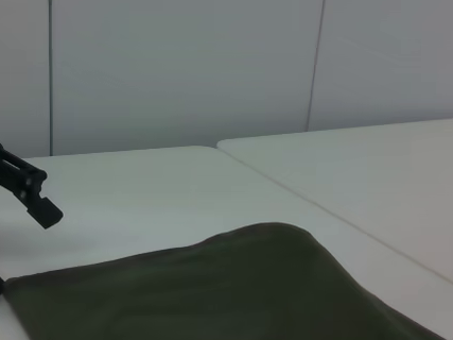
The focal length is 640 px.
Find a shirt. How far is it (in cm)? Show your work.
Pixel: (234, 320)
Endpoints: (15, 313), (401, 313)
Apparent size = 401 - 15 = 386 px
Real size ≈ 26.9 cm
Depth = focal length · real size / apparent size = 640 · 26.9 / 386 = 44.6 cm
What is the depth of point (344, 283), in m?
0.493
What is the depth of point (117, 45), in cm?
83.2
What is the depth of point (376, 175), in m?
0.749
